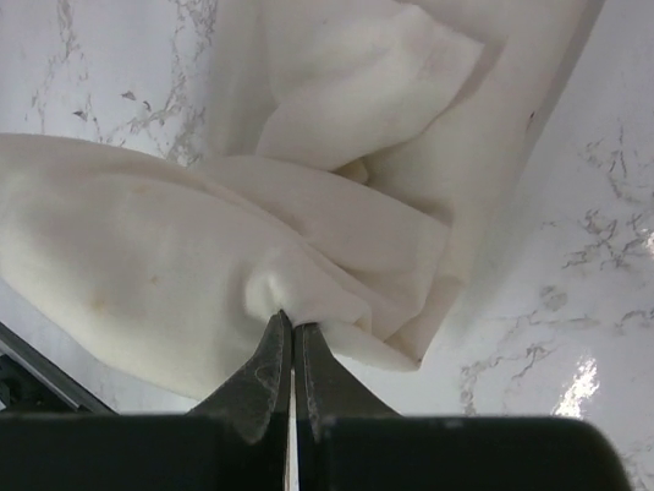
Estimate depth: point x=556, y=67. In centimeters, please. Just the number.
22.2
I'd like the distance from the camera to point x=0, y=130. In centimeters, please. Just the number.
45.9
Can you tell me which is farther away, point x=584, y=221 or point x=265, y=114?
point x=265, y=114
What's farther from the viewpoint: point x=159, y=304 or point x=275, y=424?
point x=159, y=304
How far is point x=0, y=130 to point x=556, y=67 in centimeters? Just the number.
49.2
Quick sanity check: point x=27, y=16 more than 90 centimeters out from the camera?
no
